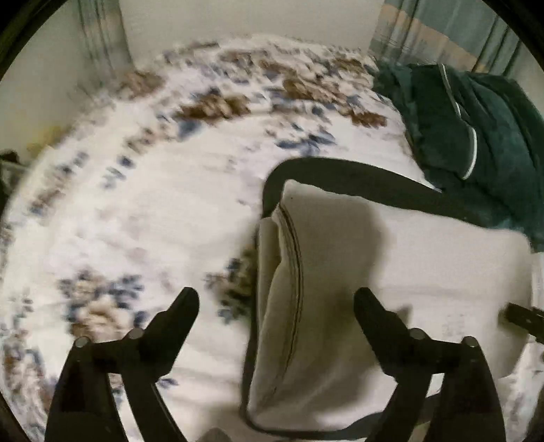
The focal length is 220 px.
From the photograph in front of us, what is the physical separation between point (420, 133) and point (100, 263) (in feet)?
2.024

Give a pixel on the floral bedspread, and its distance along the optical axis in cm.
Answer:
[133,201], 28.9 cm

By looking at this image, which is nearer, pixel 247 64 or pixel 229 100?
pixel 229 100

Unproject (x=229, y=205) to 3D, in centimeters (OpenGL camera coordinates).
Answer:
(-6.0, 2.2, -29.7)

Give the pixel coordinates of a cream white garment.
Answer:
(396, 289)

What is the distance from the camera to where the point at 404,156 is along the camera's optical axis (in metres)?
0.375

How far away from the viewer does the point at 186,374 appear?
188 millimetres

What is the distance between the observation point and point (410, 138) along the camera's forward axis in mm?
389

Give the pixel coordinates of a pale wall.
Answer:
(238, 16)

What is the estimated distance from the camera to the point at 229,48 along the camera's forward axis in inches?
24.67

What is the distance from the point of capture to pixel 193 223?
11.01 inches

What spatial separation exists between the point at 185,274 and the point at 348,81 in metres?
0.640

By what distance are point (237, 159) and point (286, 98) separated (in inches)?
8.83

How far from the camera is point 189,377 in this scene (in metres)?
0.187

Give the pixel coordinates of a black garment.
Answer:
[361,180]

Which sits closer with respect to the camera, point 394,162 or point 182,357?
point 182,357

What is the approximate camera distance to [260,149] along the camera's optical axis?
35.2cm

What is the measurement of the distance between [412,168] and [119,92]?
86.2 centimetres

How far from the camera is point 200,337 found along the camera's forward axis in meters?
0.212

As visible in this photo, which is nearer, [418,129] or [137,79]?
[418,129]

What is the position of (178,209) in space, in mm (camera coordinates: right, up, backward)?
(-133, 17, -288)
